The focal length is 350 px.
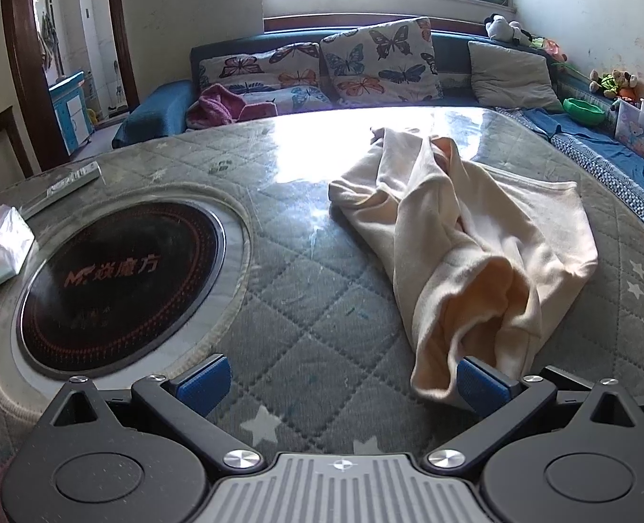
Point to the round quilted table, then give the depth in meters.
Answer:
[294, 299], 0.246 meters

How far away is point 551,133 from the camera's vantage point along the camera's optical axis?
133.7 centimetres

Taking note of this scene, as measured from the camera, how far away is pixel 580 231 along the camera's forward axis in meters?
0.273

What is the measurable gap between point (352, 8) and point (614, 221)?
2.425 meters

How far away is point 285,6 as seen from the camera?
75.90 inches

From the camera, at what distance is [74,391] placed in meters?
0.077

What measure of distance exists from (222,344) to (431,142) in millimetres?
253

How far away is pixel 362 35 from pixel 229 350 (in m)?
1.759

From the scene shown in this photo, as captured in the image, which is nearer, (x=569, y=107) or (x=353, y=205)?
(x=353, y=205)

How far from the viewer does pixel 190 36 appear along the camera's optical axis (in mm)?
1484

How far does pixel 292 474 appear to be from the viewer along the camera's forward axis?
0.057 meters

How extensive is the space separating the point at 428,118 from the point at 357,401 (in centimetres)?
47.5

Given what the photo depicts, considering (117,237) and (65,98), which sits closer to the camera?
(117,237)

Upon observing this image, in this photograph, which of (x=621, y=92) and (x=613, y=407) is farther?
(x=621, y=92)

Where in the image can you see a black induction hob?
(120,281)

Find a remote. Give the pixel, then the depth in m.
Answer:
(73, 181), 0.417 m

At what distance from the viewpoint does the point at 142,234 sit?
326 millimetres

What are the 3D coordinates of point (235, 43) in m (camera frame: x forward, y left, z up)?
(1.498, 0.453, 1.098)

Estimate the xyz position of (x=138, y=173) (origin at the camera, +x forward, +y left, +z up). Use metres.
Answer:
(0.431, 0.254, 0.122)

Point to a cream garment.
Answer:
[475, 234]

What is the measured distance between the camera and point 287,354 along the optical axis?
0.212m
